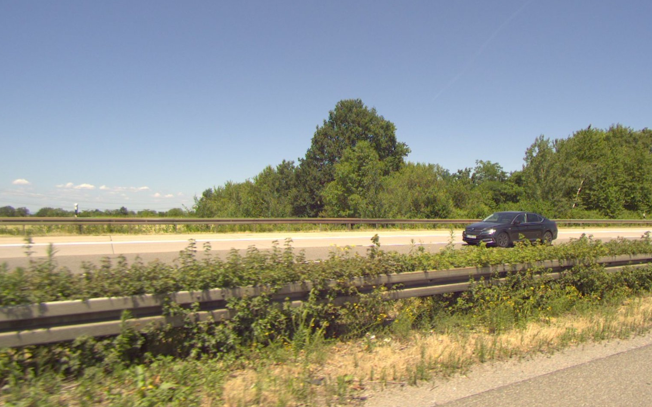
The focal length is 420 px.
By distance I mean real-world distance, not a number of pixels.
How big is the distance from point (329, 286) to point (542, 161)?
5006cm

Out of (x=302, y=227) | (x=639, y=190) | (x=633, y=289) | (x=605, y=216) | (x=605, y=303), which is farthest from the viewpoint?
(x=639, y=190)

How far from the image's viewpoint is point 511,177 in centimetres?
7695

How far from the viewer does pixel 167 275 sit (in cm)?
385

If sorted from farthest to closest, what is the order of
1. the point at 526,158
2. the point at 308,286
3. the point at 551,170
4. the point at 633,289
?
the point at 526,158 > the point at 551,170 > the point at 633,289 > the point at 308,286

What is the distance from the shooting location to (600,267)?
6.66 m

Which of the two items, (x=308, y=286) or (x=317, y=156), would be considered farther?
(x=317, y=156)

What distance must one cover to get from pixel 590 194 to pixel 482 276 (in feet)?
171

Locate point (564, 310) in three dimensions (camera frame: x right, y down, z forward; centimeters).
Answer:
(337, 146, 581)

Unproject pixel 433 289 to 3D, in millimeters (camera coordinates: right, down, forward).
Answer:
(1307, 1003, 5081)

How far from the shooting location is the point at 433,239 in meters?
18.5

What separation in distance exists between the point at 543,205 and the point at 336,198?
814 inches

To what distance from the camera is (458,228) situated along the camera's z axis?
26.4m

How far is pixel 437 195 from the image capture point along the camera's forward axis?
41.7 m

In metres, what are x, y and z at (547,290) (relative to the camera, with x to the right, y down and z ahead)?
(3.15, 1.19, 5.85)

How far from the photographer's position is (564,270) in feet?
20.5

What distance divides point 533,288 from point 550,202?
138 ft

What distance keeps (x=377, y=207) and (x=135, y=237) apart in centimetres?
1957

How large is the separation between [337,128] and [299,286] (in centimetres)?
5655

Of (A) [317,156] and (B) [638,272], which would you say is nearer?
(B) [638,272]

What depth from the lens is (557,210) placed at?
44557 millimetres

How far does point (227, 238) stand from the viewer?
17238 mm

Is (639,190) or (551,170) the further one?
(639,190)
